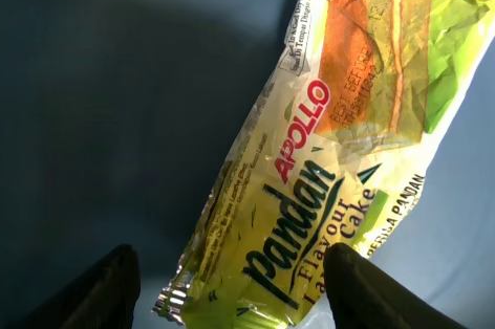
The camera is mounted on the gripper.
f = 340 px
Lining up with the orange-yellow-green wrapper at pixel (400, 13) — what's the left/right and up/down move for the gripper? Answer in m. A rough figure will do.
Answer: 0.04 to the right / 0.06 up
How far in front of the tool tip does the orange-yellow-green wrapper sit along the gripper's axis, ignoring sideways offset? Answer in m. A rough figure will do. Digits only.
Answer: 0.02
